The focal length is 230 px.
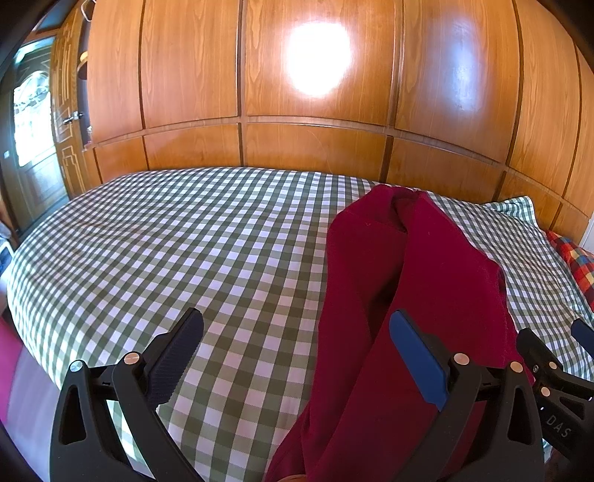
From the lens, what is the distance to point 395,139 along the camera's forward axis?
0.483 meters

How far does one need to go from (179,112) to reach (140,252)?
0.461 meters

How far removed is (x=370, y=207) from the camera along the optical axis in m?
0.367

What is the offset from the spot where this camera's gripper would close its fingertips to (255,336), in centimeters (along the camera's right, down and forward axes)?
(-4.0, 4.8, 7.6)

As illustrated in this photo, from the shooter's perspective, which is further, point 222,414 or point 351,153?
point 351,153

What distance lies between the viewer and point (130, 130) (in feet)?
1.779

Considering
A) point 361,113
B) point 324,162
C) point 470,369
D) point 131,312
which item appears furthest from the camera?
point 324,162

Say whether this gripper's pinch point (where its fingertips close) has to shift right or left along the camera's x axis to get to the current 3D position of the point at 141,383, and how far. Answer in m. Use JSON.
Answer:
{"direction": "left", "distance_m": 0.053}

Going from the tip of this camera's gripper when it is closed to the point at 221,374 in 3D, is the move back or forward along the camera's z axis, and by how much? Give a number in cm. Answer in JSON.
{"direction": "forward", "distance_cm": 4.1}

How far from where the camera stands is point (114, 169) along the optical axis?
2.112 ft

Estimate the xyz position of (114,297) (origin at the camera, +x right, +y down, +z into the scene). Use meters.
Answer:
(-0.240, 0.061, 0.224)

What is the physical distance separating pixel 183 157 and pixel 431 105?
70.3 cm

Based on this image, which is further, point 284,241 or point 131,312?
point 284,241

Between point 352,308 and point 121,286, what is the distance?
0.291 metres

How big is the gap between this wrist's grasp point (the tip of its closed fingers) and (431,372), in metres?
0.083

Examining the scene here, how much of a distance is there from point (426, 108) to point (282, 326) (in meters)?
0.569

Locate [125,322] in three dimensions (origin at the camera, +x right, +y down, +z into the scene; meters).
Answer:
(-0.198, 0.083, 0.198)

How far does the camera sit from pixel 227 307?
23.1 centimetres

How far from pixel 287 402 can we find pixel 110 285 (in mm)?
275

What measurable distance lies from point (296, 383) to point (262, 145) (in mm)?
550

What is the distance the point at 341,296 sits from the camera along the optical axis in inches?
7.70

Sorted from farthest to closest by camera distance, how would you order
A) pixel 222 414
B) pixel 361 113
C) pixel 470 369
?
pixel 361 113 > pixel 222 414 > pixel 470 369

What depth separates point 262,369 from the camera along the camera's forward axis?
179 millimetres

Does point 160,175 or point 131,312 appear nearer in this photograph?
point 131,312

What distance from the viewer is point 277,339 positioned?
20.6 cm

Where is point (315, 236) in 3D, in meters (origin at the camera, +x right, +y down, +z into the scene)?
(0.025, -0.021, 0.336)

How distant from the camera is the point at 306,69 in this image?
16.11 inches
